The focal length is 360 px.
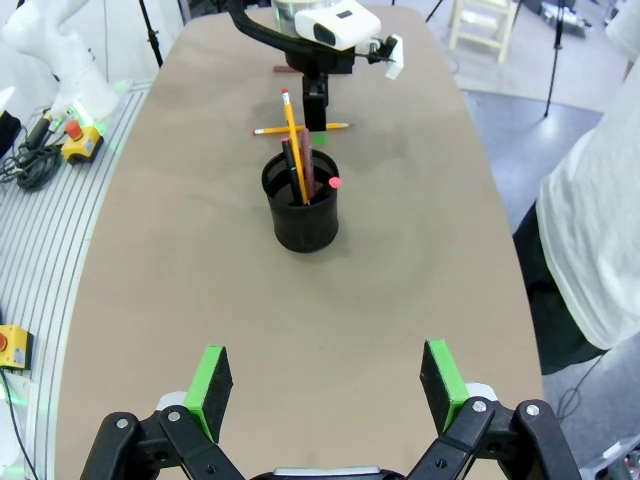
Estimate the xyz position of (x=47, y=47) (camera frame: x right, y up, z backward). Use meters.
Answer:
(-0.607, 0.452, -0.547)

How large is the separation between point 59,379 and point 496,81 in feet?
8.783

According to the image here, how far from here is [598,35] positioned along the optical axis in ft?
8.900

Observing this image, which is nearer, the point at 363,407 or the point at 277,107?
the point at 363,407

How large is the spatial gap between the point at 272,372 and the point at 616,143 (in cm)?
54.8

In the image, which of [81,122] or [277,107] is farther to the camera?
[81,122]

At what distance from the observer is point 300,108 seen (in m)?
0.577

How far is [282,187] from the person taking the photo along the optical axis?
0.403 metres

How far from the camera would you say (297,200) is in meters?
0.395

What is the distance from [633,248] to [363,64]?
22.31 inches

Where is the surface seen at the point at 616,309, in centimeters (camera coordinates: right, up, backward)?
(46.4, -9.2, -43.0)

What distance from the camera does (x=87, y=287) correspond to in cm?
43.2

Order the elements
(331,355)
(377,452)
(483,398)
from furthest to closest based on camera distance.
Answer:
(331,355) → (377,452) → (483,398)

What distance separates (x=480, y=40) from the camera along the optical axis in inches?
85.61

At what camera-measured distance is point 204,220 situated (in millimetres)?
476

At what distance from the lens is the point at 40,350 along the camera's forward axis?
0.515 meters

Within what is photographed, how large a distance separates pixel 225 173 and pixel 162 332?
0.244 m

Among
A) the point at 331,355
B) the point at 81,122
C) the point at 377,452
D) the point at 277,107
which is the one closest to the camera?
the point at 377,452

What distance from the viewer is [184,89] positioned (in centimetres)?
62.2

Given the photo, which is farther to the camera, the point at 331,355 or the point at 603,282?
the point at 603,282

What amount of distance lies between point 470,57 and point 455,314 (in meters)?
2.523

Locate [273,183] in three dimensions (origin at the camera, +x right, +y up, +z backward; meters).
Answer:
(-0.052, 0.074, -0.395)

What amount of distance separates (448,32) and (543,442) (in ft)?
9.958
